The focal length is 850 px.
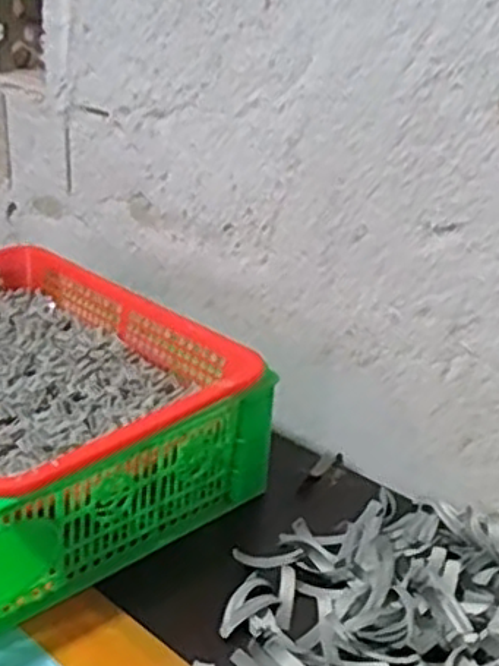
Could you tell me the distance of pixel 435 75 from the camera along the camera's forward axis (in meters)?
0.576

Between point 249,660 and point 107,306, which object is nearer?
point 249,660

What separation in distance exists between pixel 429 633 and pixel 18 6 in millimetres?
675

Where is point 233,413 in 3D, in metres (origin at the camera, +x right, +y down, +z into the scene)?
(-0.011, 0.057, 0.592)

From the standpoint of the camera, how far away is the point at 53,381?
2.109ft

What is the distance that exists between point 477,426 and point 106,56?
1.403ft

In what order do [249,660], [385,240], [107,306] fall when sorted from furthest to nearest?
1. [107,306]
2. [385,240]
3. [249,660]

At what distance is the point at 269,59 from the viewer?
65.2 centimetres

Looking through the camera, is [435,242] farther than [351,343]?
No

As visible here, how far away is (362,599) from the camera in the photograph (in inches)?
20.82

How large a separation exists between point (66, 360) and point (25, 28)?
1.225ft

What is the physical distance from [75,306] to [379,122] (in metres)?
0.277

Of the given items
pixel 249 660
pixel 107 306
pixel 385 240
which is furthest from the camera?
pixel 107 306

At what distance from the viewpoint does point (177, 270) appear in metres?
0.774

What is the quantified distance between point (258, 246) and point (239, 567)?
272 mm

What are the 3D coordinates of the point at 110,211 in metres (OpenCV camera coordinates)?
(-0.128, -0.107, 0.805)

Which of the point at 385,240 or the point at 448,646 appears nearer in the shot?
the point at 448,646

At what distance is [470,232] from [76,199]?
0.396 metres

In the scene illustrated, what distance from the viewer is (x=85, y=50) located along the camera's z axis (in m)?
0.766

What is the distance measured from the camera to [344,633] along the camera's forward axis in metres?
0.507

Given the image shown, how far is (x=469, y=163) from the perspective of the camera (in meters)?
0.574

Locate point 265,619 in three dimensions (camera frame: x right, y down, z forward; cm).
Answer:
(1.1, 17.7, 50.8)

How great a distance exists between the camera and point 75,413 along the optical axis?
0.616m
